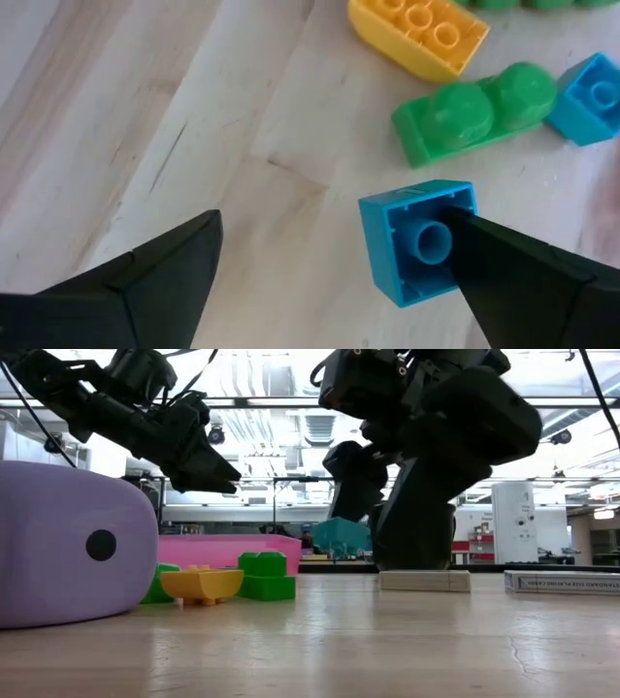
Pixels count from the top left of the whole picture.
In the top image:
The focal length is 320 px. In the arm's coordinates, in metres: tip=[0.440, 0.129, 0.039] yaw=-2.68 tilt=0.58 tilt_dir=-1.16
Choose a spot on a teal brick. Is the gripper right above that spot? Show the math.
Teal brick: pixel (418, 241)
Spot straight below the gripper: (327, 231)
Error right in the image ≈ 0.023 m
Error up in the image ≈ -0.006 m
Image right, in the arm's axes = (cos(yaw), sin(yaw)) = (cos(-2.68), sin(-2.68)) = (-0.895, -0.445)
Image up, in the arm's axes = (-sin(yaw), cos(yaw)) = (0.445, -0.895)
Move = error right × image right + error up × image up = 0.023 × (-0.895, -0.445) + (-0.006) × (0.445, -0.895) = (-0.023, -0.005) m
New position = tip + move = (0.440, 0.129) + (-0.023, -0.005) = (0.417, 0.124) m
Length of the move = √((-0.023)² + (-0.005)²) = 0.024 m
Lined up (within 0.02 m)? 0.024 ≥ 0.02, so no
